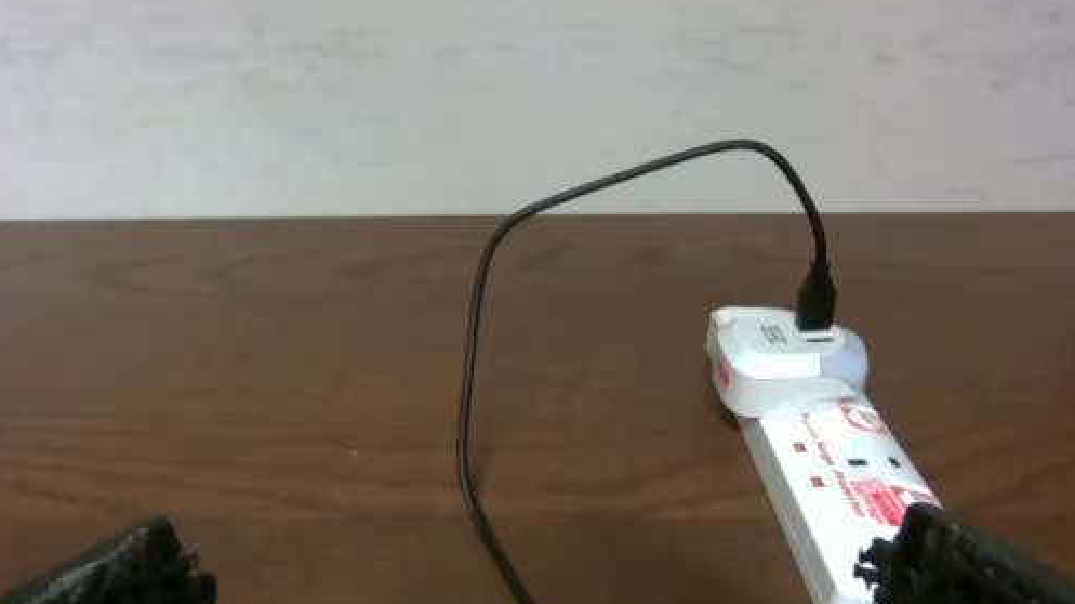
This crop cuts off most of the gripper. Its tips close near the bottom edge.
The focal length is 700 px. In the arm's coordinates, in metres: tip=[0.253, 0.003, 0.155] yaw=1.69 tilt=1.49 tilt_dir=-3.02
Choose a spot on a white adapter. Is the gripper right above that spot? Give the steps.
White adapter: at (844, 486)
Spot straight below the gripper: below the picture
Error right in the picture: about 0.131 m
Error up in the picture: about 0.159 m
Picture right, in the arm's axes = (cos(yaw), sin(yaw)) = (cos(1.69), sin(1.69)) = (-0.119, 0.993)
Picture up, in the arm's axes = (-sin(yaw), cos(yaw)) = (-0.993, -0.119)
Move = error right * picture right + error up * picture up = 0.131 * (-0.119, 0.993) + 0.159 * (-0.993, -0.119) = (-0.173, 0.111) m
Goal = tip + move = (0.253, 0.003) + (-0.173, 0.111) = (0.080, 0.114) m
Length of the move = sqrt((-0.173)^2 + 0.111^2) = 0.206 m
Lined up (within 0.02 m)? 0.206 >= 0.02, so no
